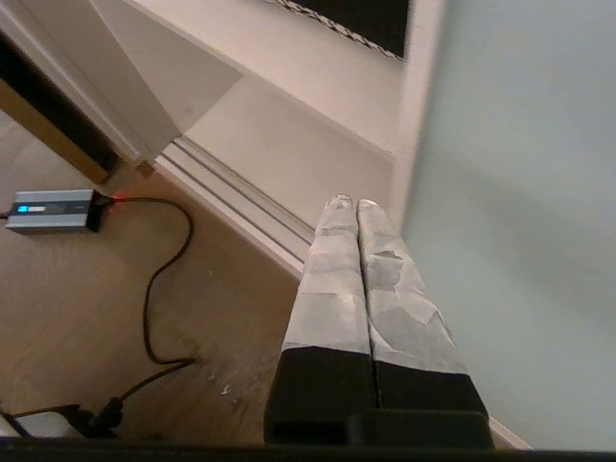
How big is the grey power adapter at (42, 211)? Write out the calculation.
Physical size ~ 23.2 cm
Edge pixels: (8, 213), (103, 210)
Size in the image = sqrt((103 - 8)**2 + (213 - 210)**2) = 95 px
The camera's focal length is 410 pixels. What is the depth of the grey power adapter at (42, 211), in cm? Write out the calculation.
Depth = focal length * physical size / size in the image = 410 * 23.2 / 95 = 100.1 cm
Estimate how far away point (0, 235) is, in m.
1.069
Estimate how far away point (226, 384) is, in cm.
88.8
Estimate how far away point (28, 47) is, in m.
0.694
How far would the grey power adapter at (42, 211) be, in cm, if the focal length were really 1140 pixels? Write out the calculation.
Depth = focal length * physical size / size in the image = 1140 * 23.2 / 95 = 278.4 cm
